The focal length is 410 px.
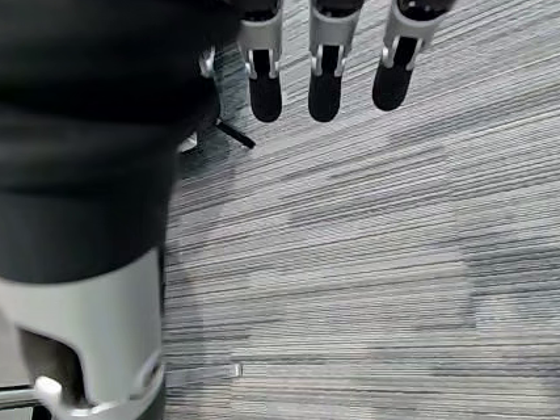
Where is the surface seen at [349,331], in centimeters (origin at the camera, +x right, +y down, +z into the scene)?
(11.0, 19.3, 68.3)

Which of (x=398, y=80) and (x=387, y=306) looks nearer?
(x=398, y=80)

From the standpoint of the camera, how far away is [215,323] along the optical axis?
83.2cm

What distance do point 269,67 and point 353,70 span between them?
681 mm

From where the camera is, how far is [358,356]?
667 mm

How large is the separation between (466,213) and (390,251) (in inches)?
4.87

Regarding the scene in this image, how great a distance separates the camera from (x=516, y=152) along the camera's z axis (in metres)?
0.61

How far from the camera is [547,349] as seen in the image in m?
0.54

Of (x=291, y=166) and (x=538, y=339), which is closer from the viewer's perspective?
(x=538, y=339)

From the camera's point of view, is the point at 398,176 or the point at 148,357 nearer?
the point at 148,357

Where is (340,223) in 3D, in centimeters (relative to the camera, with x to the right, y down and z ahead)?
(10.5, 2.2, 73.6)

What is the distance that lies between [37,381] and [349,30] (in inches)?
5.13

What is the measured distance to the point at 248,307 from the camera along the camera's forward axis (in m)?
0.80

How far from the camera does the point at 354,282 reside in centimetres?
69.8

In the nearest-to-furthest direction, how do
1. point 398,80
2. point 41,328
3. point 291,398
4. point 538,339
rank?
point 41,328 → point 398,80 → point 538,339 → point 291,398

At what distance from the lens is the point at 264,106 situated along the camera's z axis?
0.19 meters

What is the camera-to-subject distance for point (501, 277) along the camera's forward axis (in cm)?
58.8

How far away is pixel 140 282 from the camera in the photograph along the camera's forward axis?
63mm

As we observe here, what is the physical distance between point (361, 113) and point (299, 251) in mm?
276

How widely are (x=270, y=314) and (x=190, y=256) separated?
245mm

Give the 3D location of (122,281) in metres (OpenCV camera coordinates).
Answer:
(-0.023, 0.011, 0.060)

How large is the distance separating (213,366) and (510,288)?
21.00 inches

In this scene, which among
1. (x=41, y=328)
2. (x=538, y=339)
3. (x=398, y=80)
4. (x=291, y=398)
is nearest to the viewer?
(x=41, y=328)
